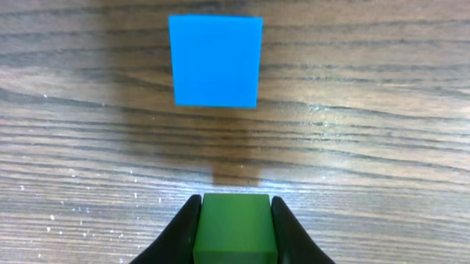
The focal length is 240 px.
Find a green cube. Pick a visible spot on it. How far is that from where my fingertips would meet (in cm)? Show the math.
Where the fingertips would meet: at (234, 208), depth ≈ 9.9 cm
Green cube: at (236, 237), depth ≈ 7.6 cm
Forward = object depth - fingertip depth = 7.6 - 9.9 = -2.3 cm
Right of the fingertips ≈ 0.0 cm
Down from the fingertips ≈ 0.2 cm
Distance = sqrt(forward^2 + right^2 + down^2) = sqrt((-2.3)^2 + 0.0^2 + 0.2^2) = 2.3 cm
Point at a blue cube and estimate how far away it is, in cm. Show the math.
Position in the image: (214, 40)
Edges: (213, 105), (216, 15)
Span in the image = sqrt((216 - 213)^2 + (105 - 15)^2) = 90 px
Physical span ≈ 2.6 cm
Distance from the camera = focal length * physical span / span in the image = 240 * 2.6 / 90 = 6.9 cm
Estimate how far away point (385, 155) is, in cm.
11.5
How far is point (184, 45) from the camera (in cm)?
6.8
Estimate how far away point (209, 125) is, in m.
0.109
